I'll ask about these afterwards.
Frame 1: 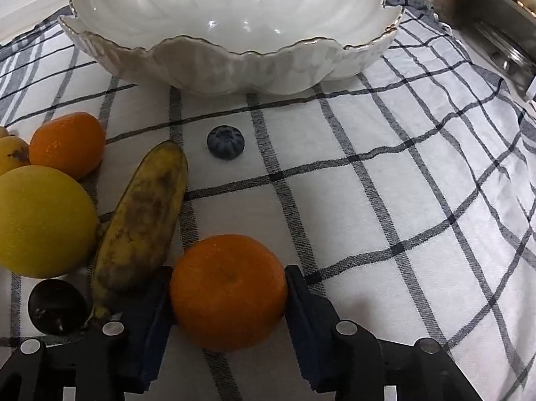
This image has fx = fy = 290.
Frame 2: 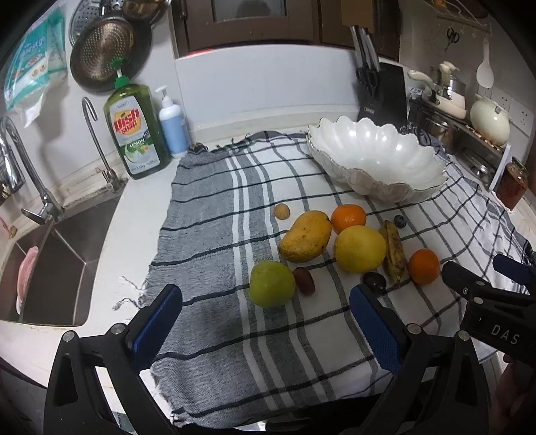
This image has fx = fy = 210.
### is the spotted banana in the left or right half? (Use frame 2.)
right

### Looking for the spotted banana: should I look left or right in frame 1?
left

